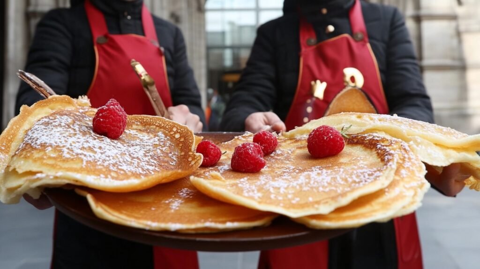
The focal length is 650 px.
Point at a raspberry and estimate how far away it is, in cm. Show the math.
Location: (110, 120)
Endpoints: (106, 136), (115, 100)
Span in pixels = sqrt((115 - 106)^2 + (136 - 100)^2) = 37 px
Real span ≈ 2.7 cm
Distance from the camera = focal length * real span / span in pixels = 650 * 2.7 / 37 = 47.4 cm
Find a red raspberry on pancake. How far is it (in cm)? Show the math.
Location: (326, 141)
Endpoints: (306, 146), (347, 137)
Span in pixels = sqrt((347 - 306)^2 + (146 - 137)^2) = 42 px
Real span ≈ 3.0 cm
Distance from the camera = focal length * real span / span in pixels = 650 * 3.0 / 42 = 46.4 cm
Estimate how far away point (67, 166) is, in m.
0.41
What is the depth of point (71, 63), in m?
0.70
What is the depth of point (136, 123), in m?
0.53
